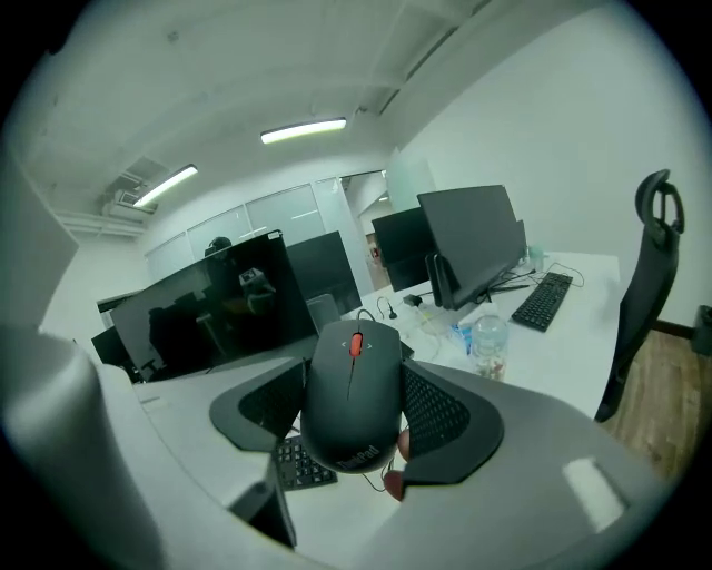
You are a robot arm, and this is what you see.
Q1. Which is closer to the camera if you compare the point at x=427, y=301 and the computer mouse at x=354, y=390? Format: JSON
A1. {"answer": "computer mouse at x=354, y=390"}

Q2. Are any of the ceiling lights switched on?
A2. Yes, the ceiling lights are glowing.

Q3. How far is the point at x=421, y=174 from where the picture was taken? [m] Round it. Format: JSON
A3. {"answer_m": 2.3}

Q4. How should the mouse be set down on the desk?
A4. Lower it gently with its underside flat on a clear patch of desk, keeping it away from the cables, before opening the gripper.

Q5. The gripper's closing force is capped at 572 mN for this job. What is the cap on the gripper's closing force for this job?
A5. The closing force is capped at 572 mN.

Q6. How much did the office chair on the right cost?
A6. I can't tell the chair's price from the photo.

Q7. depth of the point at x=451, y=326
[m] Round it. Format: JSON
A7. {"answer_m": 0.5}

